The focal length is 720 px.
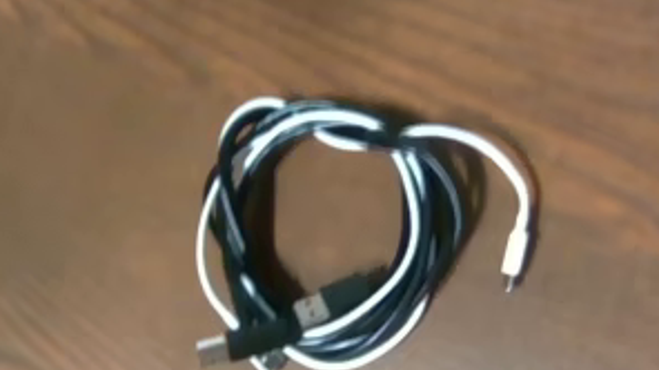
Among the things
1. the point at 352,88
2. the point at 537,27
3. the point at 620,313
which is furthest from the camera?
the point at 352,88

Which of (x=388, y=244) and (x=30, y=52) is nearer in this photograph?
(x=388, y=244)

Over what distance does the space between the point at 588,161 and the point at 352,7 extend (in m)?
0.15

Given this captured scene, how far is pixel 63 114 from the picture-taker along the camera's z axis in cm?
45.2

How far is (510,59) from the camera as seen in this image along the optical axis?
32.5 cm

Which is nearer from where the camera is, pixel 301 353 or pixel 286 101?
pixel 301 353

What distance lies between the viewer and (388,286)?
30.0cm

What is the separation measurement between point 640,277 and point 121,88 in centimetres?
30.5

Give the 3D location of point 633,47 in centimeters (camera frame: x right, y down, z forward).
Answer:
(12.6, -5.7, 30.1)

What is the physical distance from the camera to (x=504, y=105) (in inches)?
12.61

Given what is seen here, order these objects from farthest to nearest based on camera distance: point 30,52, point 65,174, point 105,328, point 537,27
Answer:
point 30,52
point 65,174
point 105,328
point 537,27

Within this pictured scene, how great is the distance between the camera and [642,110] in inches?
11.50

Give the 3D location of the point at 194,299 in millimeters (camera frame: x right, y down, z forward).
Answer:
(-69, 59, 369)

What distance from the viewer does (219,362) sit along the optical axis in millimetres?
349

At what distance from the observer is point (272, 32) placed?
0.39 meters

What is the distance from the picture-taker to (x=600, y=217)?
0.29m

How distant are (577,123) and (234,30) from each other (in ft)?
0.64

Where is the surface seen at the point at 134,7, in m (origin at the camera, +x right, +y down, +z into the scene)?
(-0.117, -0.106, 0.448)

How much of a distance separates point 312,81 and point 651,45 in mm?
159

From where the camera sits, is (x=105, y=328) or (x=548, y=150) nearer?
(x=548, y=150)

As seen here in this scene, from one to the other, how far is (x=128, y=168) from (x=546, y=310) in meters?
0.25

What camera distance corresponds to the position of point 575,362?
0.28 metres

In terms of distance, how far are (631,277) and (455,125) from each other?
0.10m
